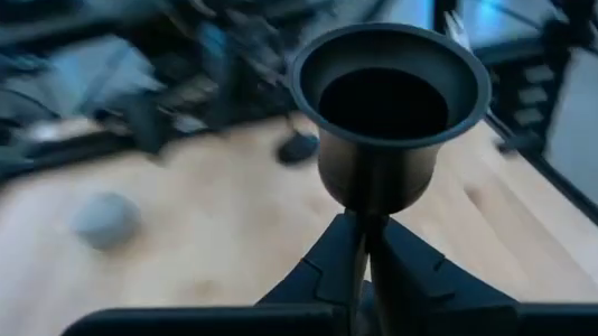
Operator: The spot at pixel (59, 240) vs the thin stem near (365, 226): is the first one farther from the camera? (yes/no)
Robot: yes
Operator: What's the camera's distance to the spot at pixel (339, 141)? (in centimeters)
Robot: 7.0cm
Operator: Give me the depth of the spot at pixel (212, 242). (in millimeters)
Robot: 410mm
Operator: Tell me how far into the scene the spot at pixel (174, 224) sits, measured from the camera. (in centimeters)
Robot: 44.5cm
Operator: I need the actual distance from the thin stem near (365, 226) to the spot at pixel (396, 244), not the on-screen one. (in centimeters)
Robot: 1.4cm
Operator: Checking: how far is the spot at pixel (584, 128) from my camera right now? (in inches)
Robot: 66.7in
